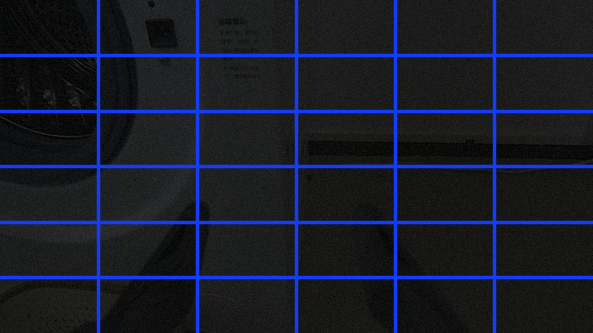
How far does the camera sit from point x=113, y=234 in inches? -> About 16.5 inches
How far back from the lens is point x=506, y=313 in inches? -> About 23.7 inches
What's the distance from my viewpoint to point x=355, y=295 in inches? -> About 24.8 inches
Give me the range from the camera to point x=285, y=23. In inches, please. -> About 11.4 inches
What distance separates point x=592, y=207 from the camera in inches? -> About 30.9 inches
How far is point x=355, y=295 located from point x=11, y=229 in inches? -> About 21.0 inches
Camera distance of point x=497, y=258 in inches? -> About 27.1 inches
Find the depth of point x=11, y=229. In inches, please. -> About 17.3 inches
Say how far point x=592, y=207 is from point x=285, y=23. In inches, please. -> About 32.4 inches
